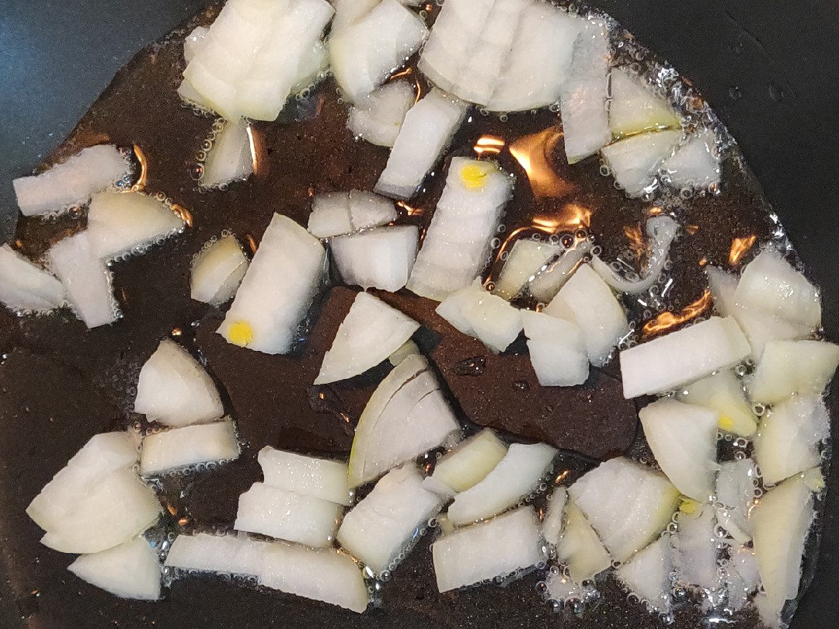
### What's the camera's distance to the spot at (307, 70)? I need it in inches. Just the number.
6.2

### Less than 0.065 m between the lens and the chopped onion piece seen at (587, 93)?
no

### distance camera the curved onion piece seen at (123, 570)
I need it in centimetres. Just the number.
16.1

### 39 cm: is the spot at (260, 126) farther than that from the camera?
no

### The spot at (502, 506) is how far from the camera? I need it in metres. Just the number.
0.155

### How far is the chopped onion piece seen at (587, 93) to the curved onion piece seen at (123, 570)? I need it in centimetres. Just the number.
12.3

